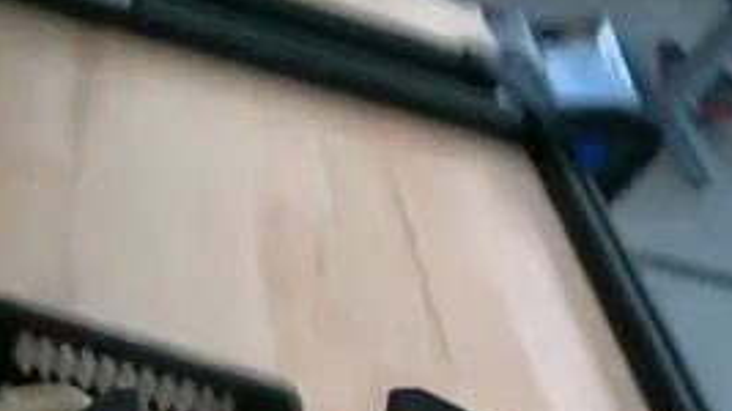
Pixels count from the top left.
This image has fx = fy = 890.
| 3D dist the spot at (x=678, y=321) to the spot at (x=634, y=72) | 112 centimetres. |
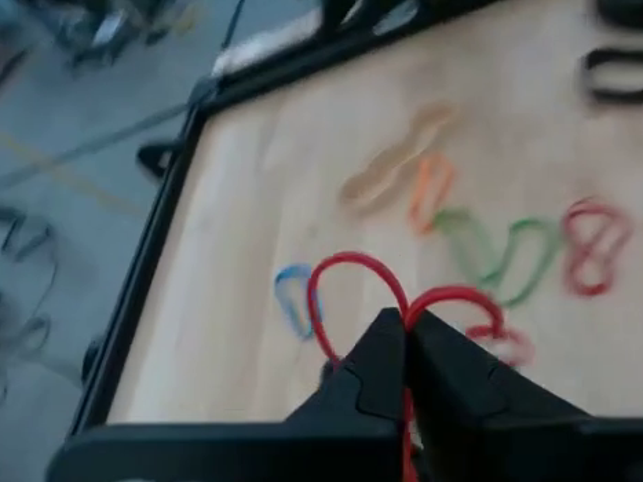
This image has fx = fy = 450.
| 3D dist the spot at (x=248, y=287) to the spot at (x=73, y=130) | 361 centimetres. |
